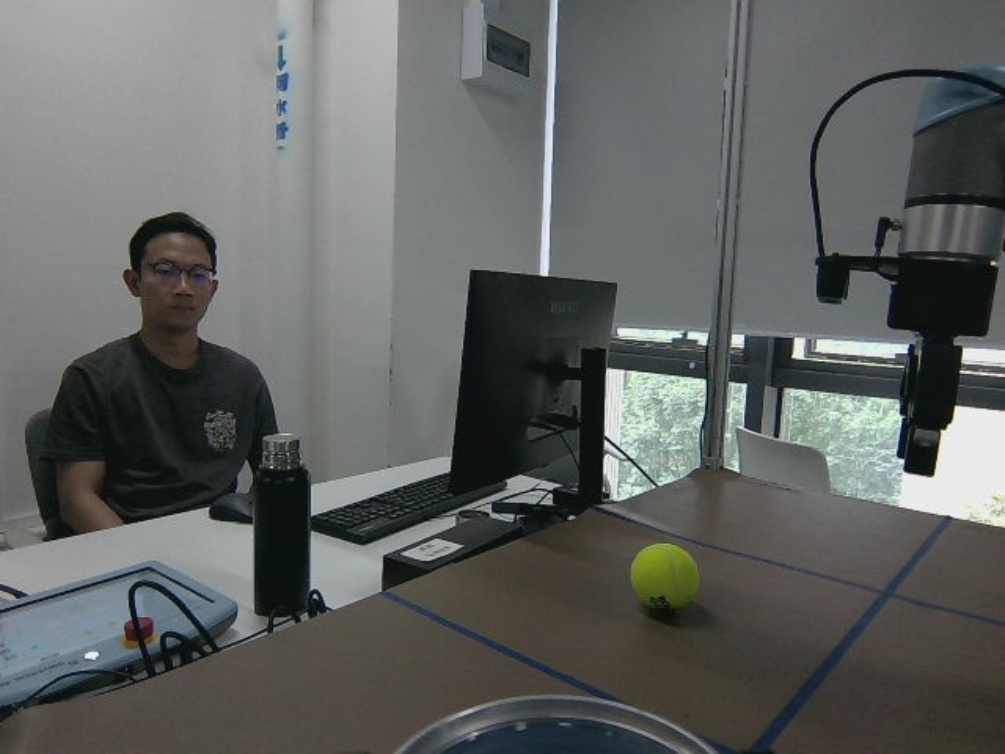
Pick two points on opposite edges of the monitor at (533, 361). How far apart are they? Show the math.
Actual span ≈ 31.5 cm
Endpoints: (526, 472), (540, 276)
Span in pixels = sqrt((540 - 526)^2 + (472 - 276)^2) = 196 px
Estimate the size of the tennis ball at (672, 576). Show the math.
Actual span ≈ 6.8 cm
Endpoints: (630, 576), (698, 576)
Span in pixels = 698 - 630 = 68 px
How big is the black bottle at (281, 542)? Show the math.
Actual span ≈ 22.9 cm
Endpoints: (281, 434), (281, 614)
Span in pixels = 614 - 434 = 180 px
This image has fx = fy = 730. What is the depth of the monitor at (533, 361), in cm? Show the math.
Depth = focal length * actual span / span in pixels = 730 * 31.5 / 196 = 117.3 cm
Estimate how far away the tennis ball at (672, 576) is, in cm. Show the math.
Depth = focal length * actual span / span in pixels = 730 * 6.8 / 68 = 73.0 cm
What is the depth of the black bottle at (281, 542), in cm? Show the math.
Depth = focal length * actual span / span in pixels = 730 * 22.9 / 180 = 92.9 cm
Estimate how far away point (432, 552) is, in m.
0.989
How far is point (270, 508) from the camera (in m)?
0.910
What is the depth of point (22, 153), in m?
2.091
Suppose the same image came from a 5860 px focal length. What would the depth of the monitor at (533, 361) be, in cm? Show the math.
Depth = focal length * actual span / span in pixels = 5860 * 31.5 / 196 = 941.8 cm
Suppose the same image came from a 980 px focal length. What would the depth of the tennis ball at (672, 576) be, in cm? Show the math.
Depth = focal length * actual span / span in pixels = 980 * 6.8 / 68 = 98.0 cm
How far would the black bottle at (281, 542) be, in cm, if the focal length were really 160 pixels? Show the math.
Depth = focal length * actual span / span in pixels = 160 * 22.9 / 180 = 20.4 cm
